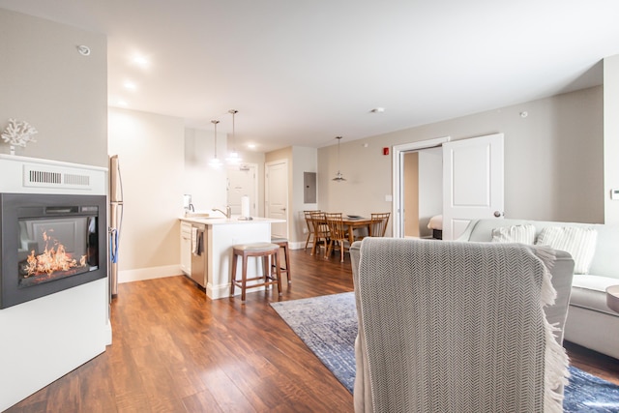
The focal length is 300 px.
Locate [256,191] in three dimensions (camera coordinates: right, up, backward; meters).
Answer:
(-1.37, 0.40, -7.88)

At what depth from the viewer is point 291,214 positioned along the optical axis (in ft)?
23.4

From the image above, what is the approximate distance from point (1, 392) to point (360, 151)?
5.96 meters

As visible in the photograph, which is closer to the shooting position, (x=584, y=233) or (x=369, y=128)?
(x=584, y=233)

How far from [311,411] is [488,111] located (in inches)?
178

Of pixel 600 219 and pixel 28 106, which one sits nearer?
pixel 28 106

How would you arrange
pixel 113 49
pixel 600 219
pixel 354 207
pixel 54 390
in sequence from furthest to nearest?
1. pixel 354 207
2. pixel 600 219
3. pixel 113 49
4. pixel 54 390

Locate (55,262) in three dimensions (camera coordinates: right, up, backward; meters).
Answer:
(-1.61, -0.36, -1.93)

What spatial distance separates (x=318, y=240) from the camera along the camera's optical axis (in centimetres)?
639

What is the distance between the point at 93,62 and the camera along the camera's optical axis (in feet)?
7.80

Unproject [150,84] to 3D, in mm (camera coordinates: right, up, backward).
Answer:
(-1750, 1341, -3338)

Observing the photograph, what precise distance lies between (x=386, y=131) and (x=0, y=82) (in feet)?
16.8

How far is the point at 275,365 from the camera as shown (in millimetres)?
2061

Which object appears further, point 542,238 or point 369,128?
point 369,128

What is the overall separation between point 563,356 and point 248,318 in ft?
8.12

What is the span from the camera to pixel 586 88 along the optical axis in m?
3.53

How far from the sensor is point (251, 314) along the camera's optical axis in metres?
2.97

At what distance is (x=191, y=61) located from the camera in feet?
9.20

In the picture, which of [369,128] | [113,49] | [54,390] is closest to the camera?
[54,390]

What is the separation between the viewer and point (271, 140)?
6.45 m

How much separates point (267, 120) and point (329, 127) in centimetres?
116

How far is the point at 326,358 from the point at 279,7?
242cm

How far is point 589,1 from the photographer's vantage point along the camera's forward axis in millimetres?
1990
